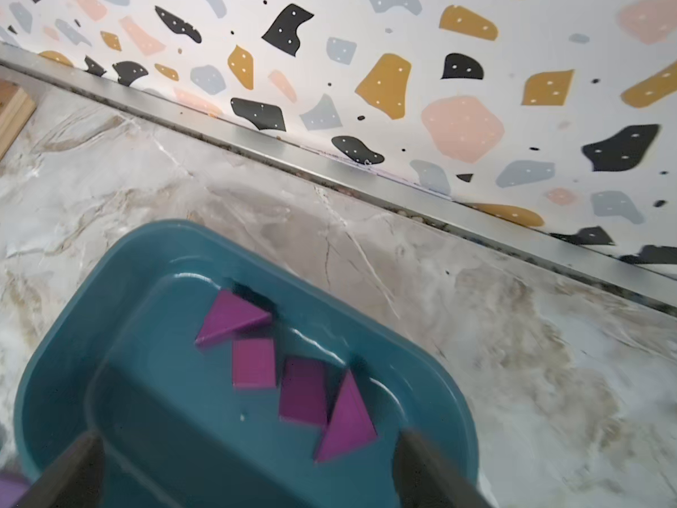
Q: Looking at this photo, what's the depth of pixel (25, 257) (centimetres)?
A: 27.9 cm
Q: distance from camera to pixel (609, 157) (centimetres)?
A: 29.8 cm
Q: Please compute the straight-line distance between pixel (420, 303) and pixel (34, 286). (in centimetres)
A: 31.5 cm
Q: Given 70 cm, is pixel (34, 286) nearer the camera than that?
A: yes
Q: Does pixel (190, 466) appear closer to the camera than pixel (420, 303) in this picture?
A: yes
